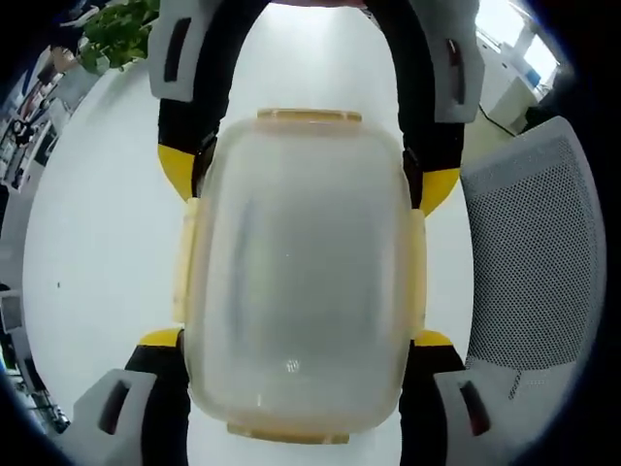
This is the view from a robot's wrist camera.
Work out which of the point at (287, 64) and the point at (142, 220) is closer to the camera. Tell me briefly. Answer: The point at (142, 220), it seems.
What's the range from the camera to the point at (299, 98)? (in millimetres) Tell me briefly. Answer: I'd estimate 201 mm.
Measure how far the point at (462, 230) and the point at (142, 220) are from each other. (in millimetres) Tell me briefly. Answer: Around 332 mm.
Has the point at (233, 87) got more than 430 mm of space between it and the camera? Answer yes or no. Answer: No.
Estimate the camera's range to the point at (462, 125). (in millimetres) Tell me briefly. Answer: Estimated at 60 mm.
